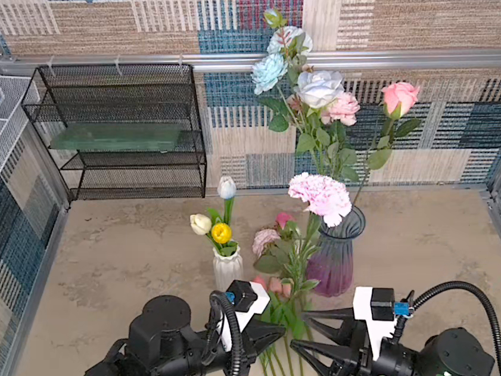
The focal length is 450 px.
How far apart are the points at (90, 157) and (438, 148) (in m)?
0.900
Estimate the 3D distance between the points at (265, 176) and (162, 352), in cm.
78.3
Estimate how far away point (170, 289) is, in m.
1.039
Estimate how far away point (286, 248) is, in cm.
103.8
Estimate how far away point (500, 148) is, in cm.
118.0
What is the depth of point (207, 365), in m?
0.589
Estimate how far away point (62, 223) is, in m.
1.233
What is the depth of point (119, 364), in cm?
57.2
